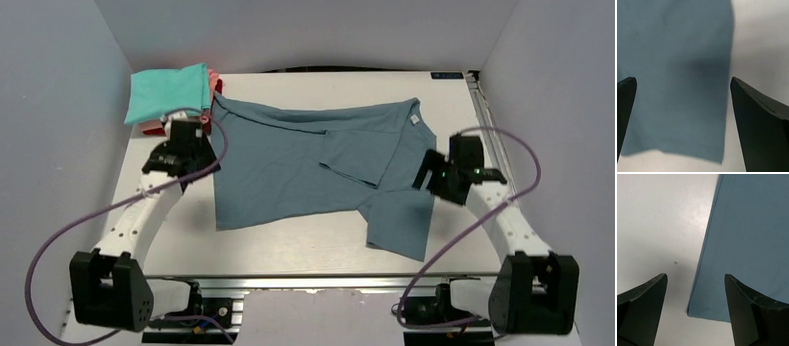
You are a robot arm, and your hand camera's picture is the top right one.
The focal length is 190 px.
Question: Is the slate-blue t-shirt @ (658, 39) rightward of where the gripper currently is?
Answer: no

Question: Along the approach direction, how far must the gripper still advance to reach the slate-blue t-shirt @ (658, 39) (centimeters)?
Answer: Close to 8.0 cm.

